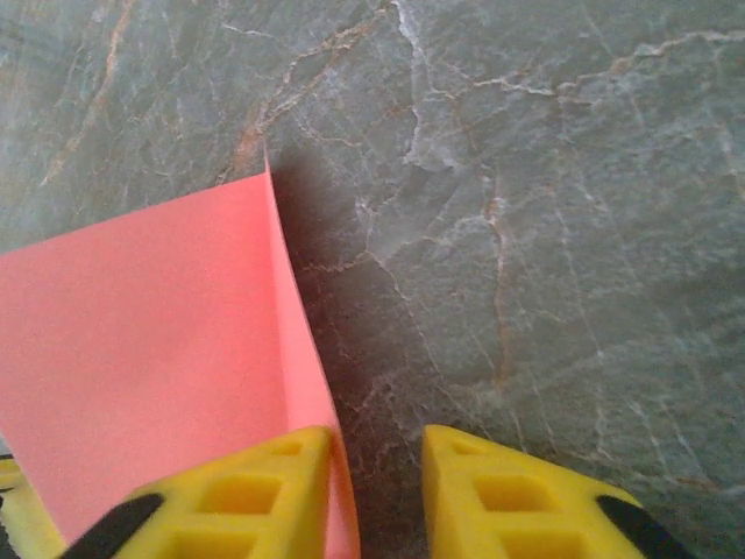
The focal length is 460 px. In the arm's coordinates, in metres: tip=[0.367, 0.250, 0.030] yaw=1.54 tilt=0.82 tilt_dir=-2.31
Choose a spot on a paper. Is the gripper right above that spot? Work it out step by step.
Paper: at (158, 354)
Going straight down, the gripper lands at: (411, 433)
Error right in the picture ≈ -0.069 m
Error up in the picture ≈ 0.014 m
Picture right, in the arm's axes = (cos(yaw), sin(yaw)) = (cos(1.54), sin(1.54)) = (0.031, 1.000)
Picture up, in the arm's axes = (-sin(yaw), cos(yaw)) = (-1.000, 0.031)
Move = error right × picture right + error up × picture up = -0.069 × (0.031, 1.000) + 0.014 × (-1.000, 0.031) = (-0.016, -0.069) m
Goal = tip + move = (0.367, 0.250) + (-0.016, -0.069) = (0.351, 0.181) m
Distance to move = √((-0.016)² + (-0.069)²) = 0.071 m
Lined up (within 0.02 m)? 0.071 ≥ 0.02, so no
